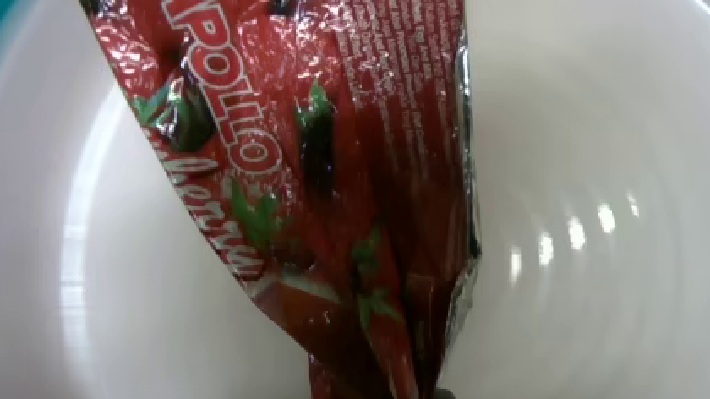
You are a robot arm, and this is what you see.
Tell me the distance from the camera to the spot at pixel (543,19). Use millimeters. 112
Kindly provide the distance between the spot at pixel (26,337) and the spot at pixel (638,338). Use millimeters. 122
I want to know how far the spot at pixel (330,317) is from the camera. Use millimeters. 93
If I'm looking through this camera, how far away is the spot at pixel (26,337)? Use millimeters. 112
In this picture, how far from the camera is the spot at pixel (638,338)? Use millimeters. 107
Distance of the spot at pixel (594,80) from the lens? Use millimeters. 112
